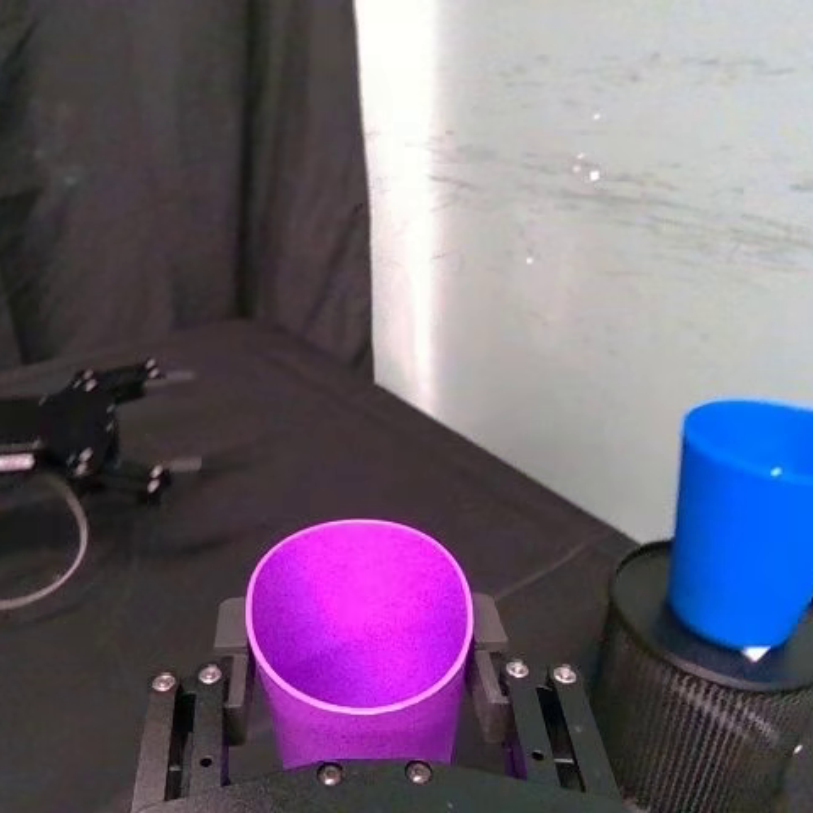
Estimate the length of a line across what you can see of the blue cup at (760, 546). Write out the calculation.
Real size ≈ 9.5 cm
Endpoints: (751, 646), (774, 403)
Size in the image = √((774 − 751)² + (646 − 403)²) = 244 px
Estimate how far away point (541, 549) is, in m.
0.460
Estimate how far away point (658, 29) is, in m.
0.628
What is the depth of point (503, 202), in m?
0.870
